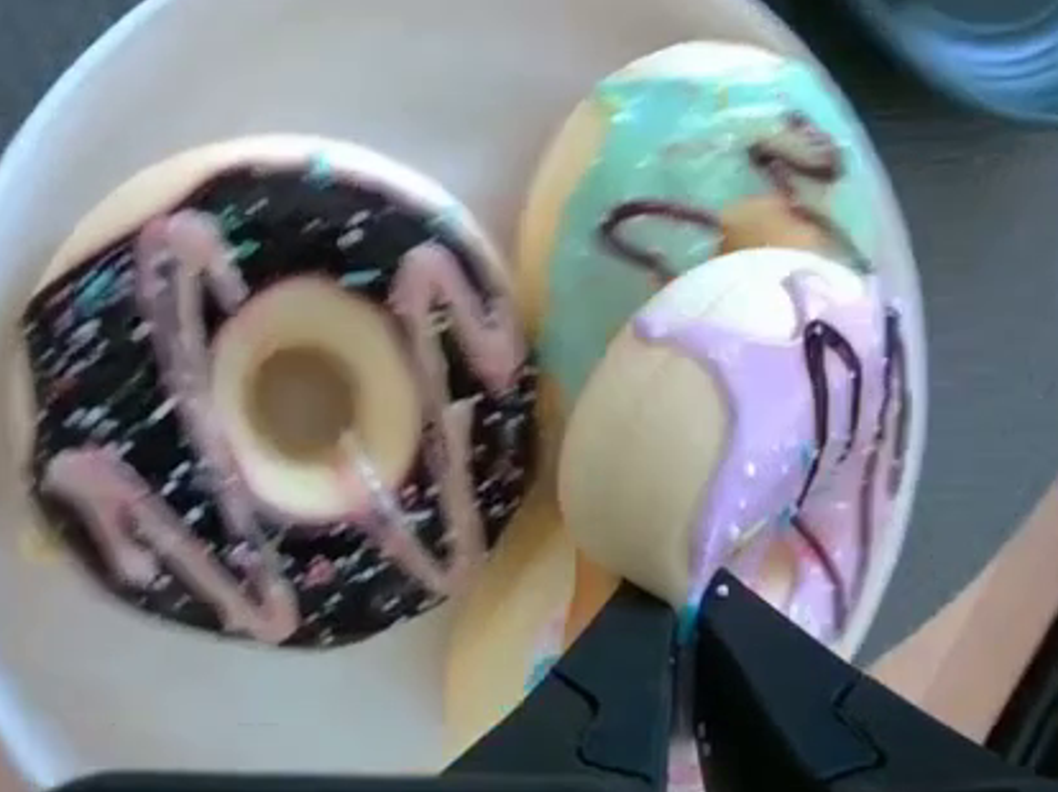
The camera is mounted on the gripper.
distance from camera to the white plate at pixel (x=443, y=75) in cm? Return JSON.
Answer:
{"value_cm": 14.8}
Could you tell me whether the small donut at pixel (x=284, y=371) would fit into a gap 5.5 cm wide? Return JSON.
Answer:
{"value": false}
